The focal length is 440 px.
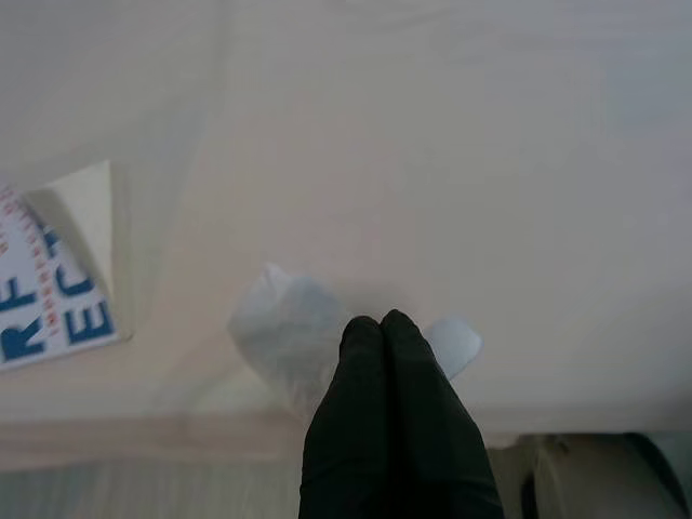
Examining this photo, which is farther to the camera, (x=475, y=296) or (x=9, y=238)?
(x=9, y=238)

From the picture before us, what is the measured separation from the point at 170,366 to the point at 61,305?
0.108 m

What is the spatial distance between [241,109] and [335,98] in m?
0.077

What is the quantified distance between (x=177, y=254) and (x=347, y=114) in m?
0.160

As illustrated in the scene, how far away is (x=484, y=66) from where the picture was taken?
298 millimetres

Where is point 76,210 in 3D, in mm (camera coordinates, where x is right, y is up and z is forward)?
(-213, 37, 340)

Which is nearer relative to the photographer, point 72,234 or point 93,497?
point 72,234

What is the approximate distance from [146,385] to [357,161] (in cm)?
21.4

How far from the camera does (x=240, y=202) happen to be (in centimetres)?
31.7

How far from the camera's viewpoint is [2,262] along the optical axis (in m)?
0.349

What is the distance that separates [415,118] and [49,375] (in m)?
0.332

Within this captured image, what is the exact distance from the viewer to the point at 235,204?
318mm

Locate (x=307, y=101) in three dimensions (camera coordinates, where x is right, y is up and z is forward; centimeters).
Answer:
(-3.1, 11.7, 32.7)

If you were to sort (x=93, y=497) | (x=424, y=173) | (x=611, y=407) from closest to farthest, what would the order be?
1. (x=611, y=407)
2. (x=424, y=173)
3. (x=93, y=497)

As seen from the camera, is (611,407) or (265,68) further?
(265,68)

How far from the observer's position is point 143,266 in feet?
1.061

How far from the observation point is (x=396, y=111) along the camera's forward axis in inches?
12.00

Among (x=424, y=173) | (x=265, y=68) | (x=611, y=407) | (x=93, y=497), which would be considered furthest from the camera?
(x=93, y=497)

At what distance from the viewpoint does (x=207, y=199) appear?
326 mm

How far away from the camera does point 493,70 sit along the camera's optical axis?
11.62 inches

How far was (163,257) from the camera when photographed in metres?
0.321

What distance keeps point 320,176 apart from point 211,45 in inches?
6.71

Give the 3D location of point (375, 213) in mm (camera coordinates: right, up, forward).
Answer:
(17, 29, 287)
